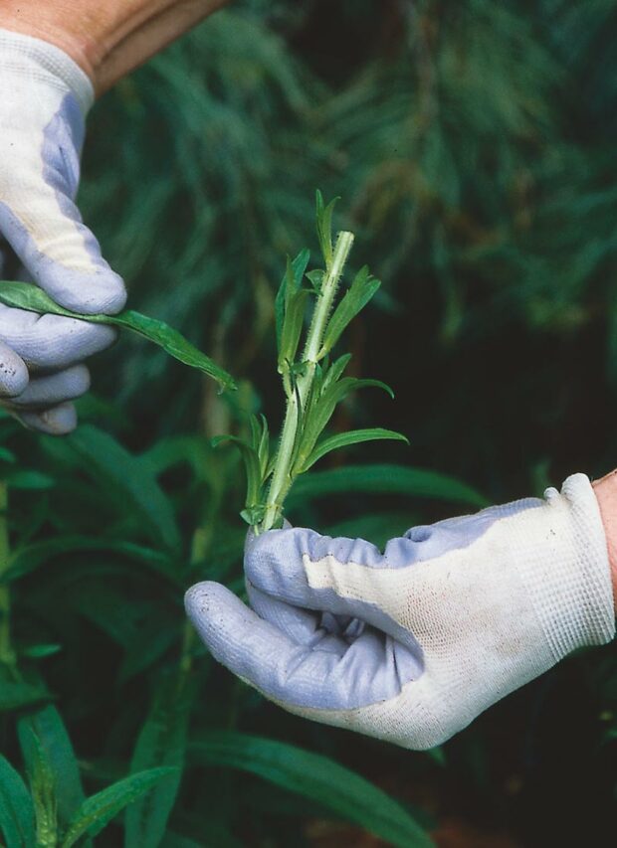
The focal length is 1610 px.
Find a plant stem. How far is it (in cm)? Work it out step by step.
Location: (304, 384)
Edge pixels: (265, 530), (345, 232)
Size in the image = sqrt((345 - 265)^2 + (530 - 232)^2) = 309 px
True size: about 11.6 cm
Distance = focal length * true size / size in the image = 1610 * 11.6 / 309 = 60.4 cm
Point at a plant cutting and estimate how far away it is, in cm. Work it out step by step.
Location: (308, 374)
Edge pixels: (270, 529), (335, 201)
Size in the image = sqrt((335 - 270)^2 + (529 - 201)^2) = 334 px
True size: about 12.5 cm
Distance = focal length * true size / size in the image = 1610 * 12.5 / 334 = 60.3 cm
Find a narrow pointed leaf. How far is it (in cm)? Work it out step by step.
Location: (384, 483)
Edge pixels: (297, 481), (488, 501)
Size in the image = sqrt((488 - 297)^2 + (501 - 481)^2) = 192 px
True size: about 9.3 cm
Distance = focal length * true size / size in the image = 1610 * 9.3 / 192 = 78.0 cm
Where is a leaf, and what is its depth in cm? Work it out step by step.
Location: (313, 782)
Edge pixels: (202, 735), (431, 842)
Size in the image = sqrt((431 - 202)^2 + (842 - 735)^2) = 253 px
True size: about 10.9 cm
Distance = focal length * true size / size in the image = 1610 * 10.9 / 253 = 69.4 cm
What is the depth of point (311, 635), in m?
0.62
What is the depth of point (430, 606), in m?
0.59
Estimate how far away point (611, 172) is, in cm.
103.3
